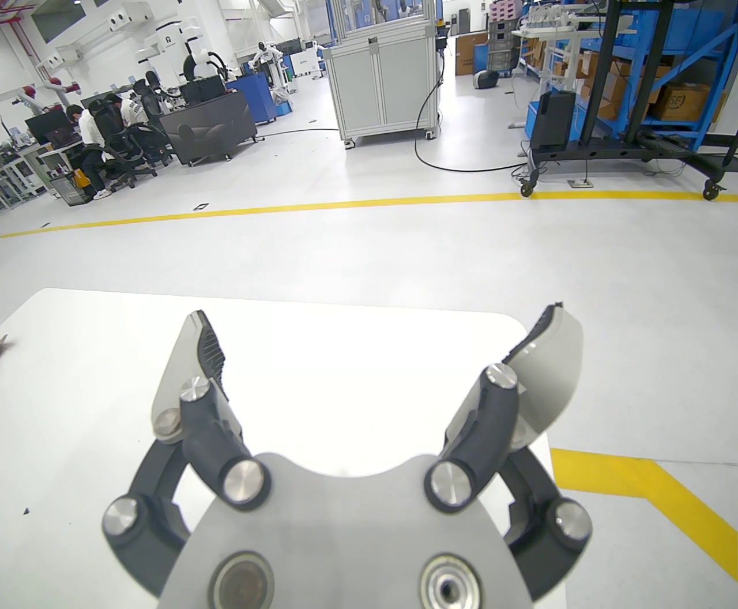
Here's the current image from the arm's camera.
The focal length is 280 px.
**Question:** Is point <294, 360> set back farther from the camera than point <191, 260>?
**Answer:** No.

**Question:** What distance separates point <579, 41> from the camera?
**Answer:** Point <579, 41> is at a depth of 1.45 metres.

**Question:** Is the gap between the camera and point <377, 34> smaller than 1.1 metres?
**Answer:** No.

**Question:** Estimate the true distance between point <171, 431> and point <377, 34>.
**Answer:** The vector from point <171, 431> to point <377, 34> has a length of 3.07 metres.

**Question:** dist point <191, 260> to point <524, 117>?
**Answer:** Point <191, 260> and point <524, 117> sit about 3.23 metres from each other.

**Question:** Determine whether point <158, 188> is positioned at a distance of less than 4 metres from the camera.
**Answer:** Yes.

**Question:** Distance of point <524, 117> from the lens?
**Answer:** Relative to the camera, point <524, 117> sits at a depth of 2.63 metres.

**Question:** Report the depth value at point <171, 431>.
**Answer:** From where the picture was taken, point <171, 431> is about 0.07 metres away.

